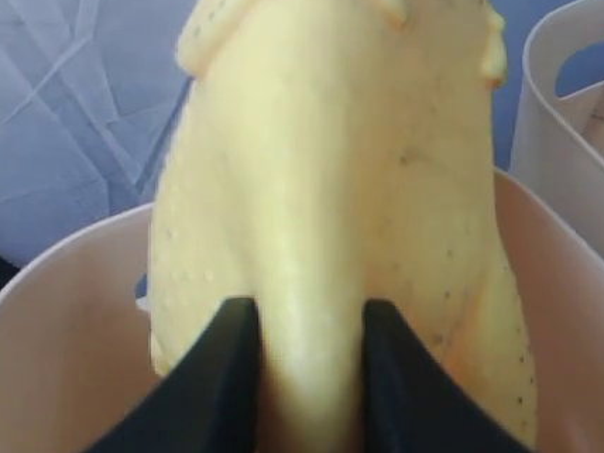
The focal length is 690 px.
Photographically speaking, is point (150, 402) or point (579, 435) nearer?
point (150, 402)

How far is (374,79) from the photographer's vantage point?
11.3cm

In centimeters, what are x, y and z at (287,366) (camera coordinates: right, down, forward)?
(-0.2, 1.9, 9.9)

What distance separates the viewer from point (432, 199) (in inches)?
4.90

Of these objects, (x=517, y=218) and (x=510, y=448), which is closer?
(x=510, y=448)

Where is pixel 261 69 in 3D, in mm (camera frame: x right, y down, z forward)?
(-6, -25, 108)

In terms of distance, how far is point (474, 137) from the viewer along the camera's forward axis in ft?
0.442

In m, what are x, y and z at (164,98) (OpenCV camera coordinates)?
(-0.094, -0.087, 0.468)

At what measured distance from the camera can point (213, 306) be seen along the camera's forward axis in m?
0.114

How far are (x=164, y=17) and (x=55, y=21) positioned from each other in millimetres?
63

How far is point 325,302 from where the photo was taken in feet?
0.330

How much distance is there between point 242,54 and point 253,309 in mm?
41

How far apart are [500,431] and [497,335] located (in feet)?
0.196

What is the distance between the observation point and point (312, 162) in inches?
4.11

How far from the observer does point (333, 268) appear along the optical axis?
10.2 centimetres

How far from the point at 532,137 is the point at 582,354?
88 millimetres

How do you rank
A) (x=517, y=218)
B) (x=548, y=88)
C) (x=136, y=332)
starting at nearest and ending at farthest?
(x=517, y=218)
(x=136, y=332)
(x=548, y=88)

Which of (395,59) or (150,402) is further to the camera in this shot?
(395,59)

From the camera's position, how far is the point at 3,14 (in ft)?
1.271

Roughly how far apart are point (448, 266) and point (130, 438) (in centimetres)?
6.8

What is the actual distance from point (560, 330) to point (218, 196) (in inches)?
5.96

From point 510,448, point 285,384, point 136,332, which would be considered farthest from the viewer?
point 136,332

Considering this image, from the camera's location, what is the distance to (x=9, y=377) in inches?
7.95
